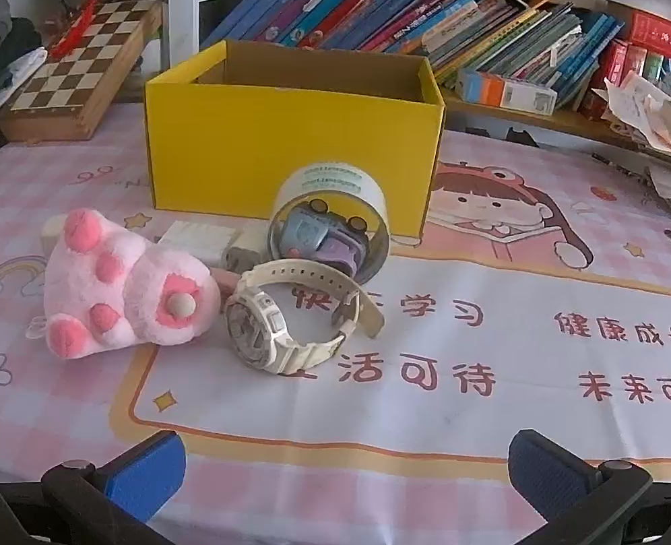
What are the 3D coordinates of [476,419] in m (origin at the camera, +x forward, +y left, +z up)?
(0.272, -0.081, -0.083)

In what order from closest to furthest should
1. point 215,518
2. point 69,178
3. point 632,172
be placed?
point 215,518, point 69,178, point 632,172

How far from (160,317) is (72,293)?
0.053 metres

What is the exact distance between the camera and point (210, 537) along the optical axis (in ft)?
0.666

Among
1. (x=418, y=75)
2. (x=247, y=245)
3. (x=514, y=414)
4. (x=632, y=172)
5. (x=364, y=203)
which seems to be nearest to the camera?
(x=514, y=414)

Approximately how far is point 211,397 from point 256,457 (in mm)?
48

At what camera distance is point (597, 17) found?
64.8 cm

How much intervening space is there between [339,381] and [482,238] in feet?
0.720

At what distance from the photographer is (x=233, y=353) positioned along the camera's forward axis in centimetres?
30.0

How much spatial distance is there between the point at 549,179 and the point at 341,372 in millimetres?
426

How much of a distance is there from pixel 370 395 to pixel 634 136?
0.490 m

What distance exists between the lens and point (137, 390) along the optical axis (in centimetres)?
26.9

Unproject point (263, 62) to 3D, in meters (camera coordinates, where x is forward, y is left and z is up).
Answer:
(0.544, 0.084, 0.244)

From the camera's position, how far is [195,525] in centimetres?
20.6

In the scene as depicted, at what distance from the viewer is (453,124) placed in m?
0.723

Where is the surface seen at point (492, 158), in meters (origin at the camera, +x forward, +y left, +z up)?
(0.609, -0.199, 0.147)

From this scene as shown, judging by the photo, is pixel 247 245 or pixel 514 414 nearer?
pixel 514 414

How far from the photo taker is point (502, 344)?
0.326 meters

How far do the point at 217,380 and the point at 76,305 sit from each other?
0.092 m

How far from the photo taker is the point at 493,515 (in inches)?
8.71

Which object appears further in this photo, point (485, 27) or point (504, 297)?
point (485, 27)

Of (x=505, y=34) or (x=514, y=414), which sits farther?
(x=505, y=34)

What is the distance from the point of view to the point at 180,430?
0.249 m
